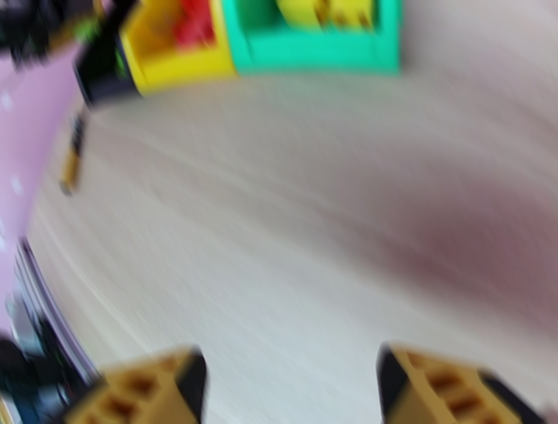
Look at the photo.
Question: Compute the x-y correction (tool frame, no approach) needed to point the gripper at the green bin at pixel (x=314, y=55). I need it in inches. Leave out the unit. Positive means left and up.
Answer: [-0.6, 4.0]

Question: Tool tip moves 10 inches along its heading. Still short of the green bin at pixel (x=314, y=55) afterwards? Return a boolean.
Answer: false

